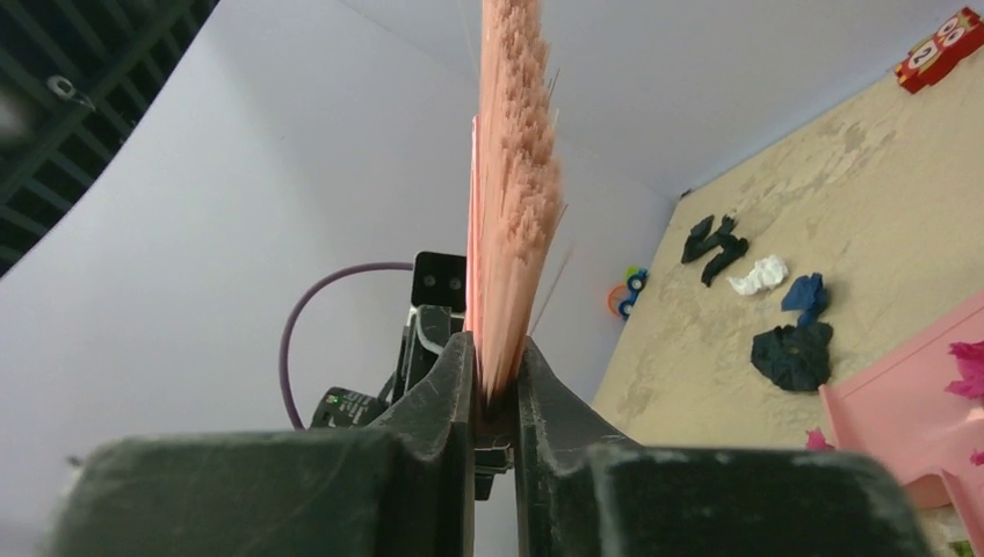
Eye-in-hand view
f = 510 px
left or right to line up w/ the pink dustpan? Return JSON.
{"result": "right"}
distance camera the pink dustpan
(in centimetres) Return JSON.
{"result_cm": 33.6}
